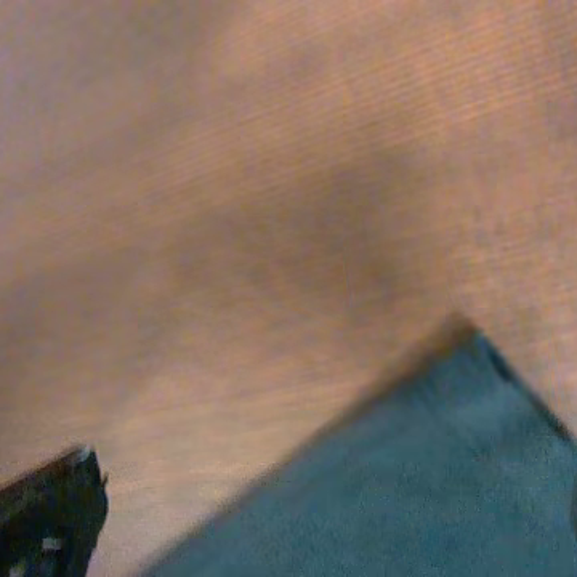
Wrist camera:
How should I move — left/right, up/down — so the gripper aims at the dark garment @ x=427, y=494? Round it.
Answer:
Adjust 3 cm right and 6 cm down.
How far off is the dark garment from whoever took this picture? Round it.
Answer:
The dark garment sits about 17 cm away.
